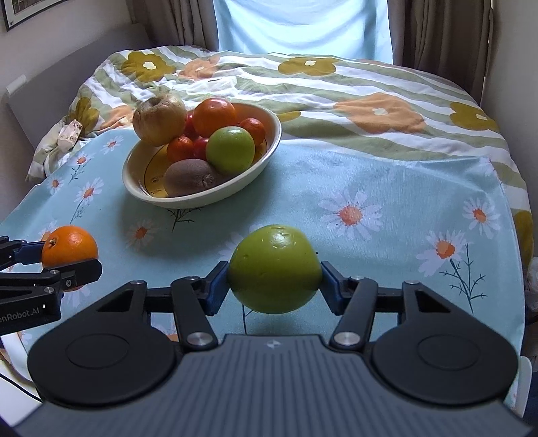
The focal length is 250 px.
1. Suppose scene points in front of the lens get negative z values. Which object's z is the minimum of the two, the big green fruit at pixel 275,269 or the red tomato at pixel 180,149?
the red tomato
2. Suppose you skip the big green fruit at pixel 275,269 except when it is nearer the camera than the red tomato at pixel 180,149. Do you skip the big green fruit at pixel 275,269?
no
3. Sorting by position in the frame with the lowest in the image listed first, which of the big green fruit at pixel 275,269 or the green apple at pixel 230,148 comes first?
the big green fruit
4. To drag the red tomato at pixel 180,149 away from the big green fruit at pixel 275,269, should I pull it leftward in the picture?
yes
